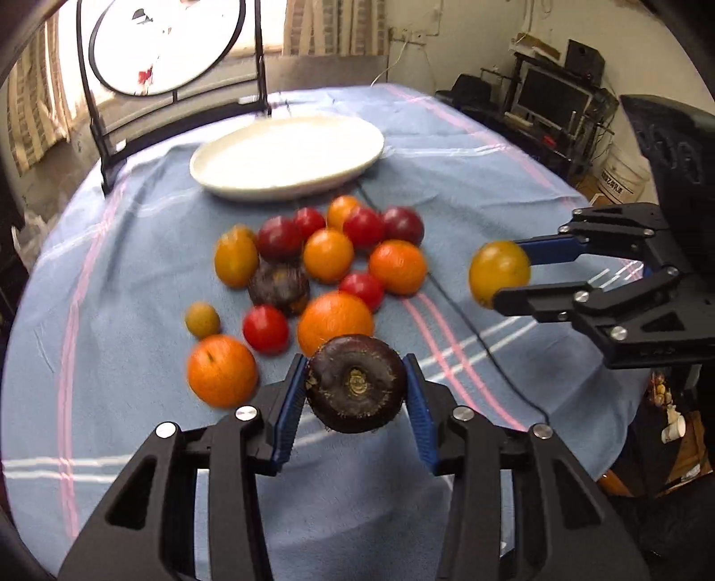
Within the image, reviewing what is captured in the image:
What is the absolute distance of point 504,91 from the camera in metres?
1.059

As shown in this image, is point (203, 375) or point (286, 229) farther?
point (286, 229)

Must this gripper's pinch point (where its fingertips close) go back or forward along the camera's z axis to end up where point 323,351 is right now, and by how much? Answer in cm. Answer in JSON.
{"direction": "back", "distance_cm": 2.0}

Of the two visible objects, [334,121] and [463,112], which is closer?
[334,121]

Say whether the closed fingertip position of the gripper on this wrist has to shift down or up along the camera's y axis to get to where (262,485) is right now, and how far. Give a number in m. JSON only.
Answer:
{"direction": "down", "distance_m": 0.070}

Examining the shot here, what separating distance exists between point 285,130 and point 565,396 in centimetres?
49.0

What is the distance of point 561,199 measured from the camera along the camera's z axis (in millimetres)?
315

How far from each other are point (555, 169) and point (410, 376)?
1.191 meters

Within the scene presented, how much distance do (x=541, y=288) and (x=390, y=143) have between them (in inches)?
14.47

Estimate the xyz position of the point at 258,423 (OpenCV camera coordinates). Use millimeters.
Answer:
(-29, 39, 73)

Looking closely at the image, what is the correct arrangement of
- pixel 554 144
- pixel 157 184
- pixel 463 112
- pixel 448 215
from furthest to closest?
pixel 463 112 > pixel 554 144 > pixel 157 184 > pixel 448 215

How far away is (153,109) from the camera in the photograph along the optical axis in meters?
0.317

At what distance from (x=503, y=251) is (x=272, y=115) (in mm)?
579

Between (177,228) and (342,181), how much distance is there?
0.188 m

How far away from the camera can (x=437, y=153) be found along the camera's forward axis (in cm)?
37.8

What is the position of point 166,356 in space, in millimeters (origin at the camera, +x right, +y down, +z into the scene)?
(-137, 46, 165)

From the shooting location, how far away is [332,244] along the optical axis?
0.643 ft

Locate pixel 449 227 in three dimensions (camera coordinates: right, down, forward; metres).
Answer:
(0.096, -0.067, 0.259)

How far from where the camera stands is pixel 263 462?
0.201ft

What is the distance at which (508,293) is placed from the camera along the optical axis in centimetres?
12.5

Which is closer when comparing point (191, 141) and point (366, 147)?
point (366, 147)

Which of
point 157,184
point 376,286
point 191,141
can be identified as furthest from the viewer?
point 191,141

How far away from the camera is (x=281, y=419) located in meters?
0.076

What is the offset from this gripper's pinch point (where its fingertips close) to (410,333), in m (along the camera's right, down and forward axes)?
(0.039, -0.008, 0.054)

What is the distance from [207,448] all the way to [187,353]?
0.130 m

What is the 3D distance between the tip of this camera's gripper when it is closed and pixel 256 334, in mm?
66

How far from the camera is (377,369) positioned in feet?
0.340
